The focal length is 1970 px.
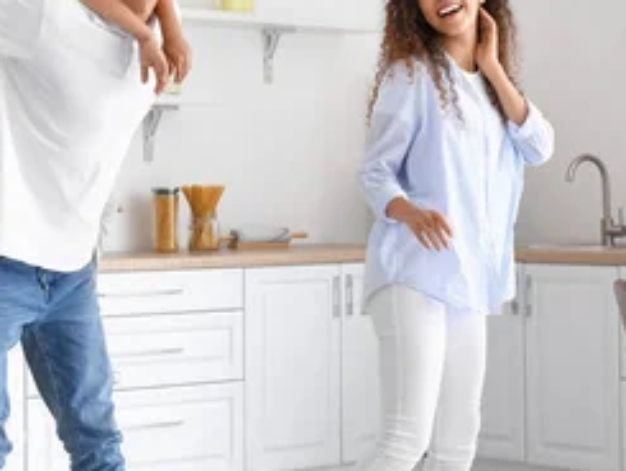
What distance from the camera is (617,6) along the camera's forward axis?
22.7ft

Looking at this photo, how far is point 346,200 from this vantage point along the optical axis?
732 cm

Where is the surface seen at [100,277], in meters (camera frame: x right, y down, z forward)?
(-0.62, 0.12, 5.81)

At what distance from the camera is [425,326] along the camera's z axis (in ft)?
12.7

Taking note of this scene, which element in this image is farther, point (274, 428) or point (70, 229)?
point (274, 428)

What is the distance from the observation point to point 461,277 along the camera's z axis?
3.88 m

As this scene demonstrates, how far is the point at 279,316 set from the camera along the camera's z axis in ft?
20.9

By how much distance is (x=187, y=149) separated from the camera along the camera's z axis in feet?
22.4

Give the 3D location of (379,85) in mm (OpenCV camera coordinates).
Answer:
(135, -305, 4021)

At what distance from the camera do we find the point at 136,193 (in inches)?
263

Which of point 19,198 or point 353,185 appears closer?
point 19,198

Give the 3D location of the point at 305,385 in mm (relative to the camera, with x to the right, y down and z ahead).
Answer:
(-25, 489, 6450)

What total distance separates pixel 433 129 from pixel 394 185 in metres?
0.14

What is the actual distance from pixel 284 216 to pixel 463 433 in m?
3.17

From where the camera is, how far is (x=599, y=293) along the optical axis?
6258mm

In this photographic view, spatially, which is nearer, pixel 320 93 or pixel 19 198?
pixel 19 198

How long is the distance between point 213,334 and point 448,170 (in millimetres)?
2363

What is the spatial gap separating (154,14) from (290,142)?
3.38 meters

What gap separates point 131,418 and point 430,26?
2309 mm

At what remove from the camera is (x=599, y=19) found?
6.98 metres

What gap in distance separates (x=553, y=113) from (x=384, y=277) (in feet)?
11.1
